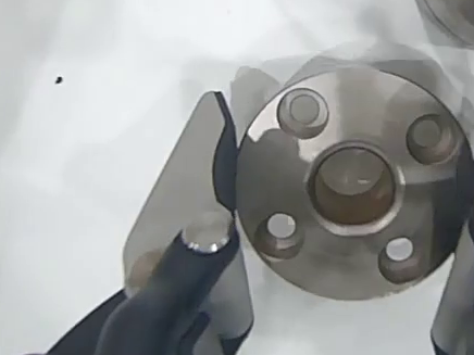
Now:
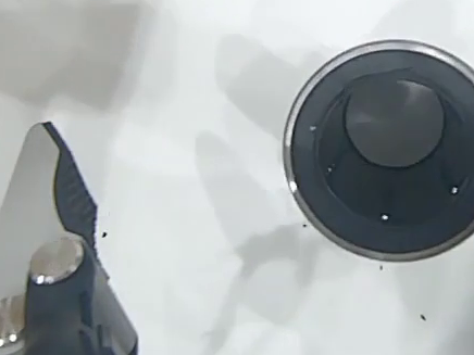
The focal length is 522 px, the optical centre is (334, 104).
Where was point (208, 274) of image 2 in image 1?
hidden
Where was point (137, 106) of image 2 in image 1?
out of view
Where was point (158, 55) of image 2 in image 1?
out of view
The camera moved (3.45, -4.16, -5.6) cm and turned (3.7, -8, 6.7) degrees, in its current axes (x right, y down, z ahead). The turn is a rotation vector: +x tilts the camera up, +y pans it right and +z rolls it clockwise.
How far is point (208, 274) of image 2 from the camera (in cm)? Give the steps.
Match in image 1: hidden, so can't triangulate
Depth ≈ 20.0 cm
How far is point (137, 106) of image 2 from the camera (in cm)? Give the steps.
Match in image 1: out of view, so can't triangulate
Depth ≈ 19.9 cm
